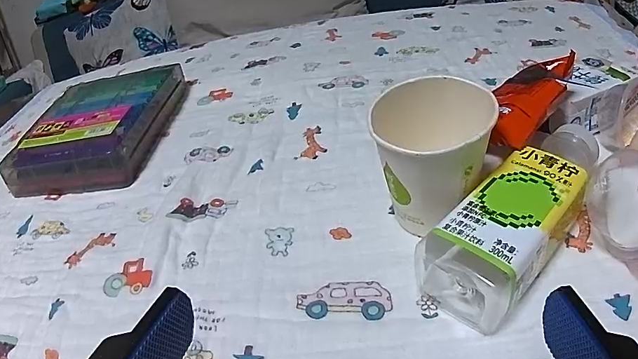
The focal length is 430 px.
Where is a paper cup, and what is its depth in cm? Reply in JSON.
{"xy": [429, 127], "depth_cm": 27.3}
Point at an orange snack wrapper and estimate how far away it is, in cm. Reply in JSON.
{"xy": [526, 96], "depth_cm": 28.3}
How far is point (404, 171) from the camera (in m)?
0.229
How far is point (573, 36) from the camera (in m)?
0.525
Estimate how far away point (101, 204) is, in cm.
35.1
